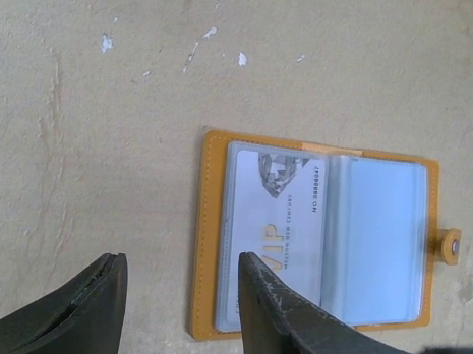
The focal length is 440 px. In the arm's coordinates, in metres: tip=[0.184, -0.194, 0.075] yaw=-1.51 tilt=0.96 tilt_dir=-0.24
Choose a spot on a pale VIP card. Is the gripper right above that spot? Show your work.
Pale VIP card: pixel (277, 194)
Spot straight below the gripper: (134, 250)
Error right in the image ≈ 0.071 m
Error up in the image ≈ 0.027 m
Image right, in the arm's axes = (cos(yaw), sin(yaw)) = (cos(-1.51), sin(-1.51)) = (0.061, -0.998)
Image up, in the arm's axes = (-sin(yaw), cos(yaw)) = (0.998, 0.061)
Move = error right × image right + error up × image up = 0.071 × (0.061, -0.998) + 0.027 × (0.998, 0.061) = (0.031, -0.069) m
Target = tip + move = (0.184, -0.194) + (0.031, -0.069) = (0.215, -0.263) m
Distance to move = √(0.031² + (-0.069)²) = 0.076 m
Lined up (within 0.02 m)? 0.076 ≥ 0.02, so no
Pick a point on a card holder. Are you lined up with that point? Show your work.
Card holder: pixel (321, 205)
Spot straight below the gripper: (134, 250)
Error right in the image ≈ 0.100 m
Error up in the image ≈ 0.022 m
Image right, in the arm's axes = (cos(yaw), sin(yaw)) = (cos(-1.51), sin(-1.51)) = (0.061, -0.998)
Image up, in the arm's axes = (-sin(yaw), cos(yaw)) = (0.998, 0.061)
Move = error right × image right + error up × image up = 0.100 × (0.061, -0.998) + 0.022 × (0.998, 0.061) = (0.028, -0.098) m
Target = tip + move = (0.184, -0.194) + (0.028, -0.098) = (0.212, -0.292) m
Distance to move = √(0.028² + (-0.098)²) = 0.102 m
Lined up (within 0.02 m)? 0.102 ≥ 0.02, so no
